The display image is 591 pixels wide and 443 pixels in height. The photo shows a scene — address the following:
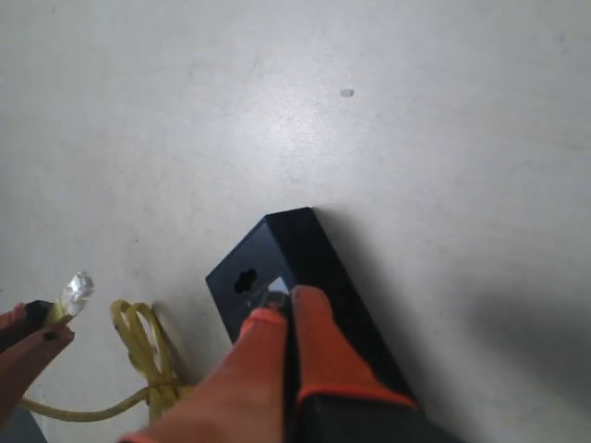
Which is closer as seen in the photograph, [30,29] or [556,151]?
[556,151]

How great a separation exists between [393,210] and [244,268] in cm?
5.7

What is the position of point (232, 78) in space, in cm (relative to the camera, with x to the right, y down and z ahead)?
(-2.7, -5.3, 19.6)

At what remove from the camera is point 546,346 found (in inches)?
4.60

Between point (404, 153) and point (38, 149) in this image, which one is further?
point (38, 149)

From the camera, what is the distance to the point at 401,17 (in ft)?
0.441

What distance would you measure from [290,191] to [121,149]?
0.154 m

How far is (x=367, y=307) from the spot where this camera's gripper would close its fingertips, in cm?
4.4

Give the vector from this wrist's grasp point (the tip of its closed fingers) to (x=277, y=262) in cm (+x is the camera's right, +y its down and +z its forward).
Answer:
(-0.5, -1.2, 3.0)

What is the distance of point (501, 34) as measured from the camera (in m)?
0.115

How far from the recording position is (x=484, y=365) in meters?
0.129

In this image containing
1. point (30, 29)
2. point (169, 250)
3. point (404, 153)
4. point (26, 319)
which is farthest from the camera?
point (30, 29)

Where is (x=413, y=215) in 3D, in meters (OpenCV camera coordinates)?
(0.036, 0.004, 0.140)

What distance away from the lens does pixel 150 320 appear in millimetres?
272

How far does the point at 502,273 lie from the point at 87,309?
0.341 metres

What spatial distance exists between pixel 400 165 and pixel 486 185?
0.088 feet

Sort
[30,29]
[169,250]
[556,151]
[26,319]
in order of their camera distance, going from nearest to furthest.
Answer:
[556,151] → [26,319] → [169,250] → [30,29]

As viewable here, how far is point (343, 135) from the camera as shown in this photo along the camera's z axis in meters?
0.155

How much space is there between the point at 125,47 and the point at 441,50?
202 mm

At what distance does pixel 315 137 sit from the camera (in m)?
0.165

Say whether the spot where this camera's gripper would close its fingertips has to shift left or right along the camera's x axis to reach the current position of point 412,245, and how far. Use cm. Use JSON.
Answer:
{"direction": "right", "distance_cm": 3.7}

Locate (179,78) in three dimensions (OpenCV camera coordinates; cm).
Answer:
(-5.7, -6.1, 22.7)

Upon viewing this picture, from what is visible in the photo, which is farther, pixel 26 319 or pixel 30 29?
pixel 30 29

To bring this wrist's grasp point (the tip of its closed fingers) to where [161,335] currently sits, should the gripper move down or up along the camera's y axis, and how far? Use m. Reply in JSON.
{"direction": "down", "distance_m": 0.046}

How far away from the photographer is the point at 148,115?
0.255 meters

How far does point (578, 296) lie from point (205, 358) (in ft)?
0.604

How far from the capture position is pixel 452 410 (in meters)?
0.138
